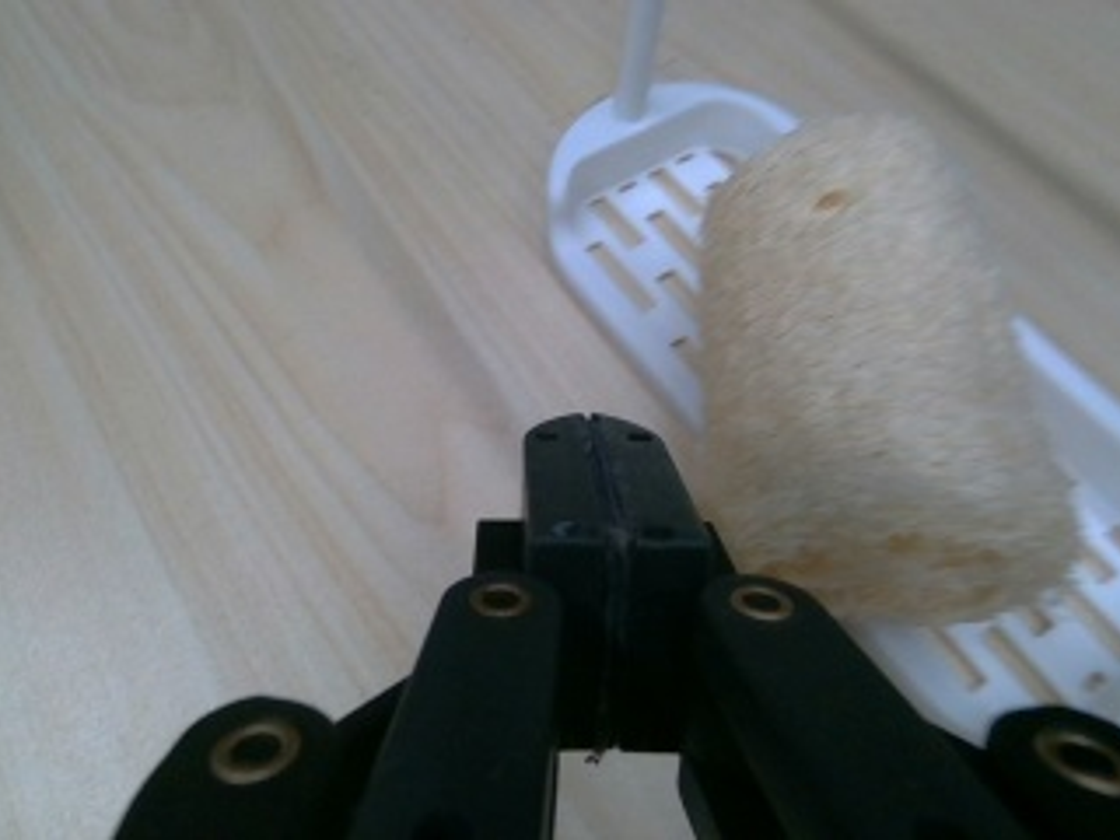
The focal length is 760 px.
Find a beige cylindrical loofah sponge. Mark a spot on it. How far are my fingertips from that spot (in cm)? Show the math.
Where the fingertips would meet: at (569, 478), depth ≈ 11.2 cm
Beige cylindrical loofah sponge: at (883, 481), depth ≈ 10.6 cm
Ahead = object depth − fingertip depth = 10.6 − 11.2 = -0.6 cm
Right of the fingertips ≈ 4.4 cm
Down from the fingertips ≈ 0.0 cm
Total distance = √(ahead² + right² + down²) = √((-0.6)² + 4.4² + 0.0²) = 4.4 cm
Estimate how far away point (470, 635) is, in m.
0.066
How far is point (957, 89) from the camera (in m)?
0.204
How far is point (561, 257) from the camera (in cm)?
17.2
